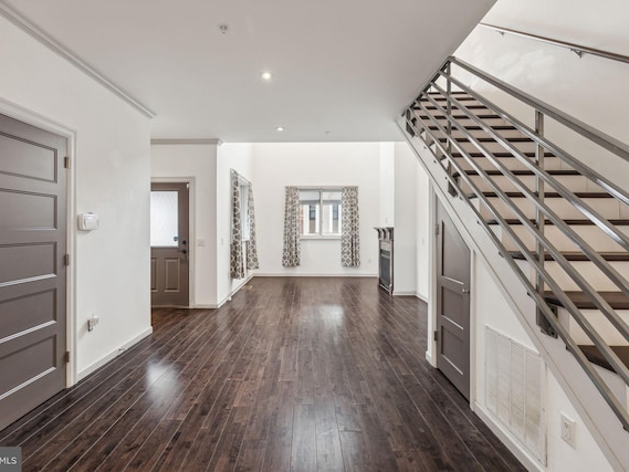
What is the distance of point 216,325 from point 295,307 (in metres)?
1.52

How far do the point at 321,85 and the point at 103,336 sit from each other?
3191 millimetres

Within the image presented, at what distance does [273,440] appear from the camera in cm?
216

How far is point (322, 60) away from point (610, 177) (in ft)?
7.13

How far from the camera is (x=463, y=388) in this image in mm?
2757

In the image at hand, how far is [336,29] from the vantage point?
2.39 metres

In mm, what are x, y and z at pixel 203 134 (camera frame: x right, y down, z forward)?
(-1649, -1510, 5055)

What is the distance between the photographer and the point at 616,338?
143 centimetres

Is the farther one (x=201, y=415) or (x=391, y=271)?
(x=391, y=271)

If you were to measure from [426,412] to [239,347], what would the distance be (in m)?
2.08

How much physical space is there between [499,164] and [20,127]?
297cm

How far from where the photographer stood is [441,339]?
3218 millimetres

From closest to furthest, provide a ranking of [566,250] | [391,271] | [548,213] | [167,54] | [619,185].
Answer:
1. [548,213]
2. [566,250]
3. [619,185]
4. [167,54]
5. [391,271]

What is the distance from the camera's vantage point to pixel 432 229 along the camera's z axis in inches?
134

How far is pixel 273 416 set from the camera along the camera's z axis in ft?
8.00

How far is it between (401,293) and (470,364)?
4245mm

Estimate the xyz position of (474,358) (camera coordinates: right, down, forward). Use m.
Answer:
(1.18, 0.91, 2.61)

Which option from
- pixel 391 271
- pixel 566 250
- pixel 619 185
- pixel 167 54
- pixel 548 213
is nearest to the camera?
pixel 548 213

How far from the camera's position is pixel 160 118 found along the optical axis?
4312mm

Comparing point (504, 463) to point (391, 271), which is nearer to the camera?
point (504, 463)

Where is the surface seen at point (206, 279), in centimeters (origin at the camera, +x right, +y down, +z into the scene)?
(-176, 69, 550)

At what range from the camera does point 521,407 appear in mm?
2051

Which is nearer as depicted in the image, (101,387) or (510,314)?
(510,314)
